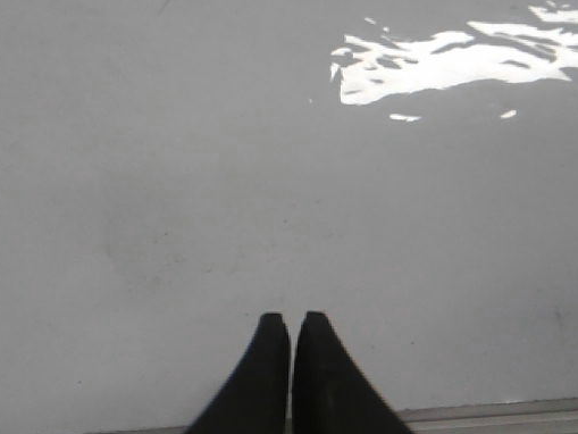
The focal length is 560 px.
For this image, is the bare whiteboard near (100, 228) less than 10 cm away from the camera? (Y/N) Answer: N.
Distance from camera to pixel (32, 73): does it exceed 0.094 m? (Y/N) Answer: Y.
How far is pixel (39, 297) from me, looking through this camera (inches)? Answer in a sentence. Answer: The range from the camera to pixel (39, 297) is 6.7 in.
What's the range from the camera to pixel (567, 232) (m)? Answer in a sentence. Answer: Along the camera's viewing axis, pixel (567, 232) is 0.158 m out.
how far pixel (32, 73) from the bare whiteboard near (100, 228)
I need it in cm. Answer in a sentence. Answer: distance from pixel (32, 73) to the bare whiteboard near (100, 228) is roughly 5.8 cm
